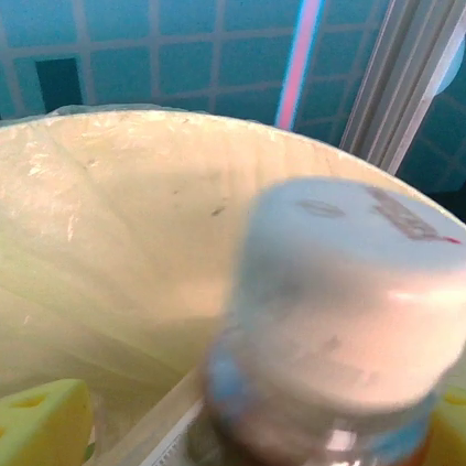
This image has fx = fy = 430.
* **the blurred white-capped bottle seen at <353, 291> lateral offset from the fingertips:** Right: 1.6 centimetres
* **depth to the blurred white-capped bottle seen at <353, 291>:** 6.3 centimetres
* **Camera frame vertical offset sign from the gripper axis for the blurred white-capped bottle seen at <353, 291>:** Up
